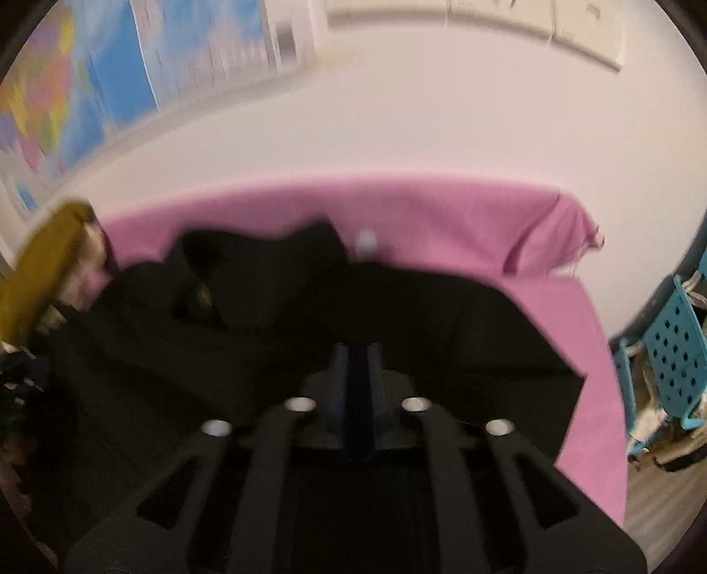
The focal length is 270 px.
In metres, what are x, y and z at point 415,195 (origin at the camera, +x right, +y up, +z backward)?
(0.052, 0.079, -0.228)

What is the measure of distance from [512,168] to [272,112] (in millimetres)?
214

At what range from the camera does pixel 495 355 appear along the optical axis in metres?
0.143

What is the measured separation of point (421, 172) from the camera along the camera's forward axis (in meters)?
0.223

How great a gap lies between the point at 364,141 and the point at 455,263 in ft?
0.473

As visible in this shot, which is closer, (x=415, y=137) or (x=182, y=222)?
(x=415, y=137)

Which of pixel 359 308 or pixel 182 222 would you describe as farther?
pixel 182 222

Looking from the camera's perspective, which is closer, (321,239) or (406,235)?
(321,239)

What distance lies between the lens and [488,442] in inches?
2.50

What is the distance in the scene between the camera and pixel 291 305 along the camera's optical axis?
17.7 cm

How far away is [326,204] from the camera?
0.799ft

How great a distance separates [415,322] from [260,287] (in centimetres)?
10.5

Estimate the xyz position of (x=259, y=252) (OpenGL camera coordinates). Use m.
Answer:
(-0.071, 0.025, -0.194)

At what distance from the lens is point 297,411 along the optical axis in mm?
83

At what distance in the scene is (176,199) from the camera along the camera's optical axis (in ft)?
0.876

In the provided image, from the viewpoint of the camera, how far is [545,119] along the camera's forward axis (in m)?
0.154

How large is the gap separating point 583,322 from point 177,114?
400 millimetres
